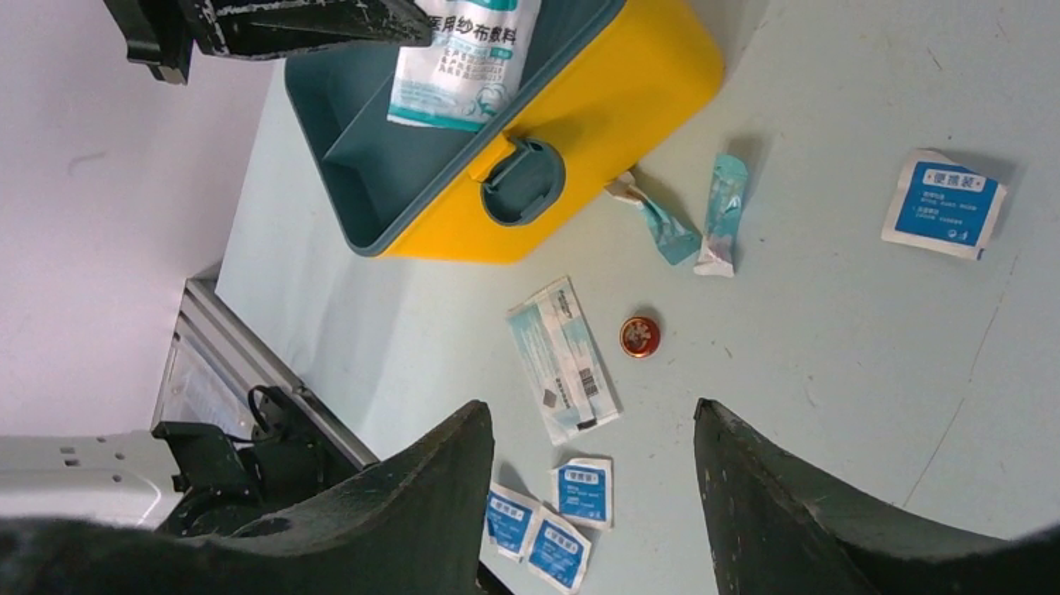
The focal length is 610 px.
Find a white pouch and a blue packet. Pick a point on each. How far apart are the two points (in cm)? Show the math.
White pouch: pixel (459, 76), depth ~ 27.3 cm
Blue packet: pixel (729, 183), depth ~ 34.9 cm
Gap across the image ~ 14.1 cm
Depth gap = 34.9 - 27.3 = 7.6 cm
Straight-line distance = sqrt(gap across the image**2 + depth gap**2) = sqrt(14.1**2 + 7.6**2) = 16.0 cm
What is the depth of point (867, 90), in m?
0.317
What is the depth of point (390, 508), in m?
0.082
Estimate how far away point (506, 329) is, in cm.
45.2
